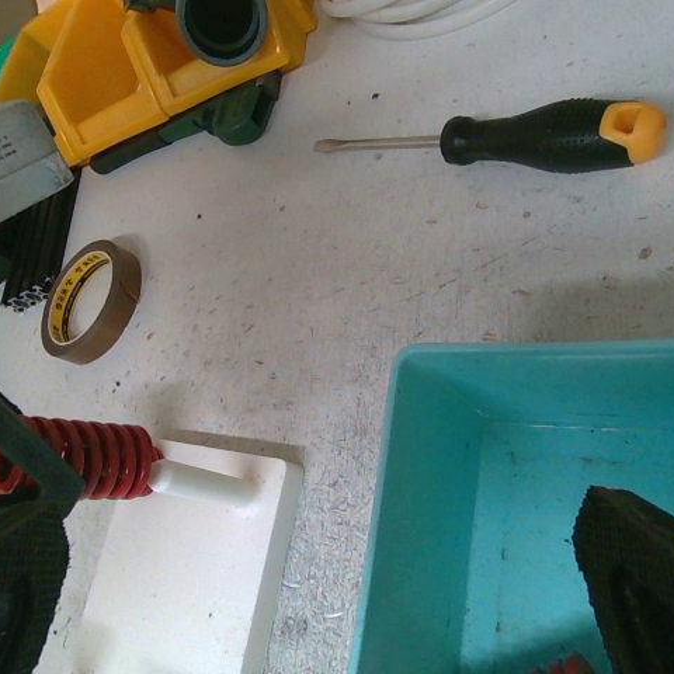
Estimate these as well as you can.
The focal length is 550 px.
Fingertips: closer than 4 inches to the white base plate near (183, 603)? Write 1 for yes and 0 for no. 0
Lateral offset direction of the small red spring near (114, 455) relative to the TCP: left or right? left
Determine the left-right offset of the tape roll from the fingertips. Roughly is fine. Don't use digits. left by seven inches
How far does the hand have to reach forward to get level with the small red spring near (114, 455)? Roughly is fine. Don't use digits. four inches
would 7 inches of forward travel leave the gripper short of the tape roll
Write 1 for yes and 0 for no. 1
